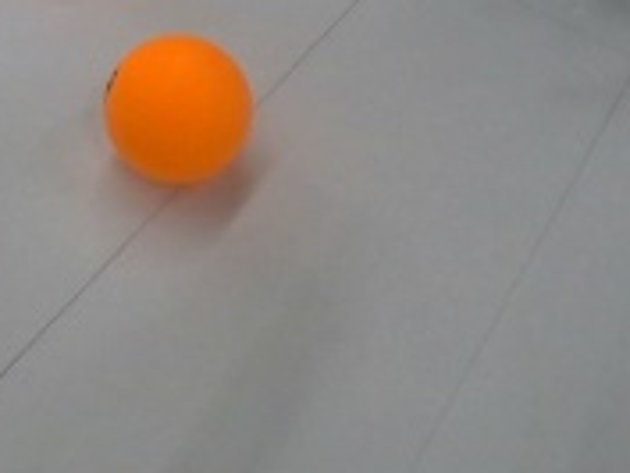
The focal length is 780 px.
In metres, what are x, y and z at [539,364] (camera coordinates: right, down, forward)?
(0.057, 0.033, 0.208)

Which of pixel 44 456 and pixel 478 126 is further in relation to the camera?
pixel 478 126

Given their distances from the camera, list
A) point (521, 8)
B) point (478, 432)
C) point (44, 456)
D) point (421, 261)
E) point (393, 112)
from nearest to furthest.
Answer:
point (44, 456) → point (478, 432) → point (421, 261) → point (393, 112) → point (521, 8)

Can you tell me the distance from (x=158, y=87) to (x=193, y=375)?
0.072m

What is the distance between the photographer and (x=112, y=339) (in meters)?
0.191

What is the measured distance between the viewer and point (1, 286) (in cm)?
19.3

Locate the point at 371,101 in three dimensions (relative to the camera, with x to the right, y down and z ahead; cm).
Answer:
(1.8, -4.3, 24.7)

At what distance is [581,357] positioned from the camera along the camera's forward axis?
0.692ft

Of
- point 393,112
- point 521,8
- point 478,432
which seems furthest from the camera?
point 521,8

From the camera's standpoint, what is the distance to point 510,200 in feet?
0.771

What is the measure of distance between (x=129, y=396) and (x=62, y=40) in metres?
0.121

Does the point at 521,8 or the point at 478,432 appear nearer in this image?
the point at 478,432

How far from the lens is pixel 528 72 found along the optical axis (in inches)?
10.47

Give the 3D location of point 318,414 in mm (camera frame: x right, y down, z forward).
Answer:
(0, 43, 190)

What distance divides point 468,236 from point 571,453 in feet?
0.206

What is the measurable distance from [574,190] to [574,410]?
71mm

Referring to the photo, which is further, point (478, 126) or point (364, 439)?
point (478, 126)

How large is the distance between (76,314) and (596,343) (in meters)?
0.136

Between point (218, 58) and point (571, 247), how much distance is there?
114 millimetres

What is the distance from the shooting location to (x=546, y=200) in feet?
0.778

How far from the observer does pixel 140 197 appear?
0.701 ft

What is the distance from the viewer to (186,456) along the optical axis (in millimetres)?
179

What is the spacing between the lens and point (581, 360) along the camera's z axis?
0.211 meters
